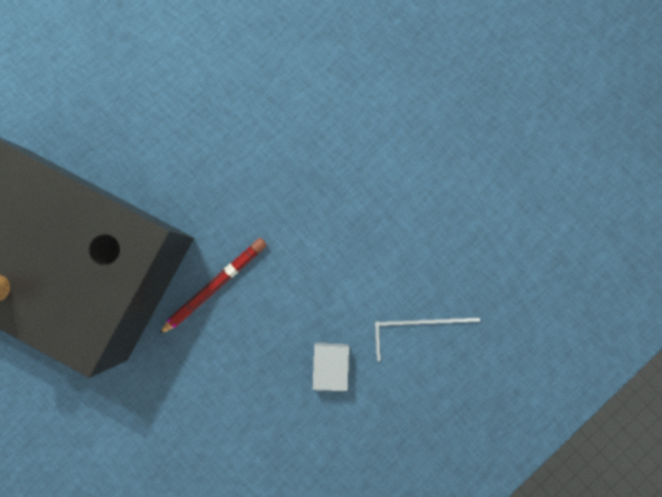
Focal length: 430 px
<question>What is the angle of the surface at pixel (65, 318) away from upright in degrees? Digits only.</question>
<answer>90</answer>
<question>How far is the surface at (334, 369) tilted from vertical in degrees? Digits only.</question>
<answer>90</answer>
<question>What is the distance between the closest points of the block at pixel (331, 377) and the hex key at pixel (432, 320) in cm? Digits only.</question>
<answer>2</answer>
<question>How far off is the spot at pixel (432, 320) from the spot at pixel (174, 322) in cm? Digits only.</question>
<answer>20</answer>
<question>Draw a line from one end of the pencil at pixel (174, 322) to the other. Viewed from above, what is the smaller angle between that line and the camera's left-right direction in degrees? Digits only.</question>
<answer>42</answer>
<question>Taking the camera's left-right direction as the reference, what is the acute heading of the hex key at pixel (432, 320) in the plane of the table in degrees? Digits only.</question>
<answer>2</answer>
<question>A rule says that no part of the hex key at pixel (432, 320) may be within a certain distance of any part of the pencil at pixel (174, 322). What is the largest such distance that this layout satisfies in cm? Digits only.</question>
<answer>10</answer>
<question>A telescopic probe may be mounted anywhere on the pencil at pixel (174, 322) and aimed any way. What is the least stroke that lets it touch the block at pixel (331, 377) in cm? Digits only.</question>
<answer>8</answer>
